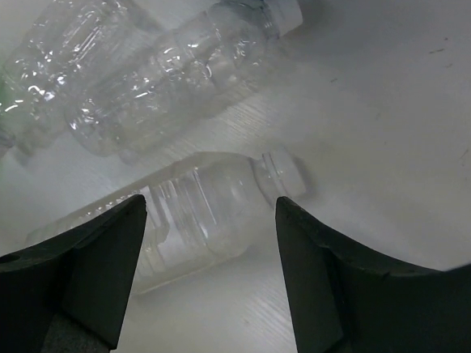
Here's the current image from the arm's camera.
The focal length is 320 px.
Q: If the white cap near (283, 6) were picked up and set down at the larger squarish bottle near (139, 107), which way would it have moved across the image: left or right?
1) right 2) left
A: 2
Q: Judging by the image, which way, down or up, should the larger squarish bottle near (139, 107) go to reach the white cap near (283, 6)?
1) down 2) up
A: 2
